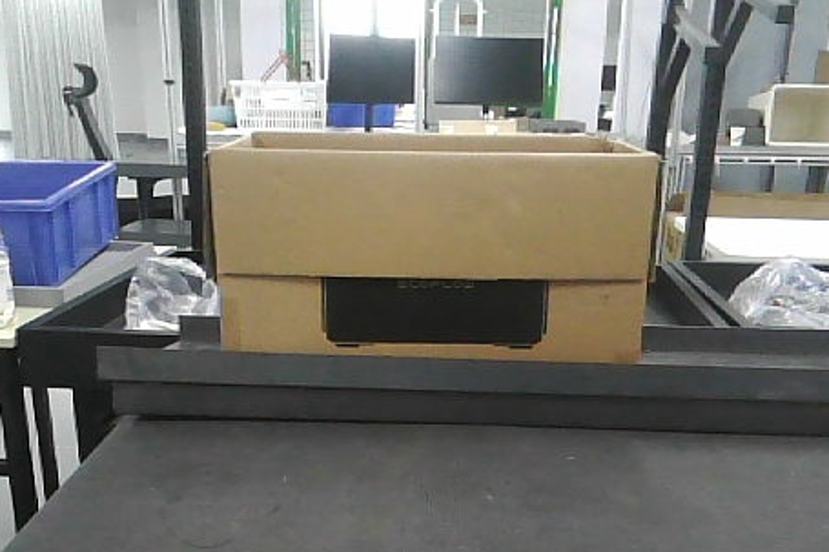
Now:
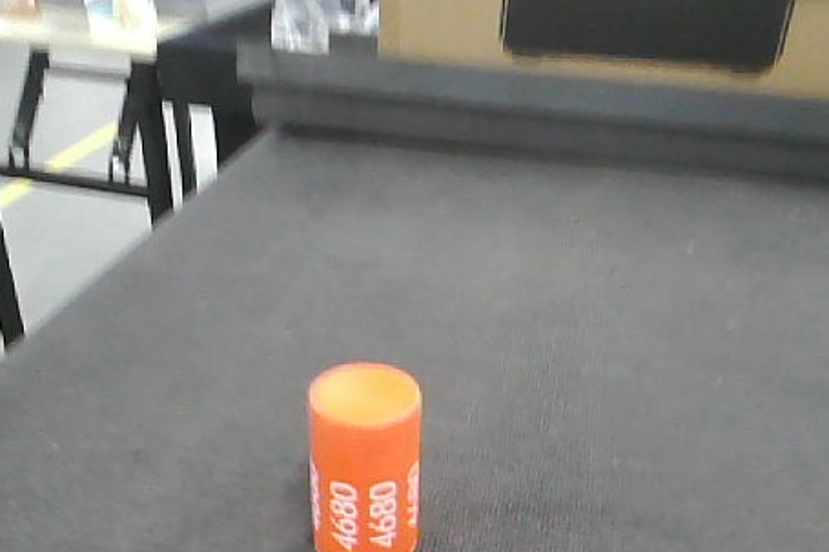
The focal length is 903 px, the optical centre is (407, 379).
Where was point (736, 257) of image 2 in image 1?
[525, 503]
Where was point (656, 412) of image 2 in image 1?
out of view
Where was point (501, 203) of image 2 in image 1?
[334, 470]
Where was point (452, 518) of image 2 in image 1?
out of view
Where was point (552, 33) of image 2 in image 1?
[364, 327]
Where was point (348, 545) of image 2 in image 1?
out of view
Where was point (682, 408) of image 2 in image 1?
out of view
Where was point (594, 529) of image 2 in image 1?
out of view
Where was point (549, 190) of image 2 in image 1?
[374, 454]
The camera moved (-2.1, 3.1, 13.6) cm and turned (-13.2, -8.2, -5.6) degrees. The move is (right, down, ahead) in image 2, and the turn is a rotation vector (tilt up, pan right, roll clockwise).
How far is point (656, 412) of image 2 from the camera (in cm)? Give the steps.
In image 1: out of view, so can't triangulate
Estimated depth ≈ 50.3 cm
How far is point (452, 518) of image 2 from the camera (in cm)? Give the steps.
In image 1: out of view, so can't triangulate
Estimated depth ≈ 42.2 cm
